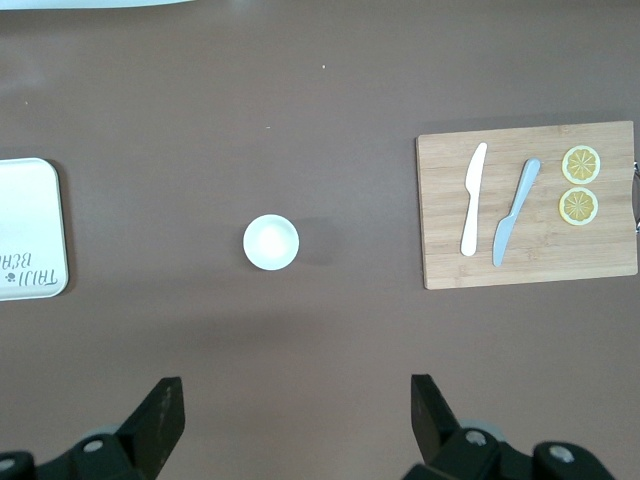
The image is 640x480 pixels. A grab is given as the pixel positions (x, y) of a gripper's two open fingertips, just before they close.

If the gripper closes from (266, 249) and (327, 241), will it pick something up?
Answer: No

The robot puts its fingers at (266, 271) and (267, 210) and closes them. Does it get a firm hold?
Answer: Yes

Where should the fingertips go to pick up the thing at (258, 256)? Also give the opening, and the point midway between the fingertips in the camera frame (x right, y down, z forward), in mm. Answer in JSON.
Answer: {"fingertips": [[264, 212], [285, 269]], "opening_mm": 90, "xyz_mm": [-70, -1, 574]}

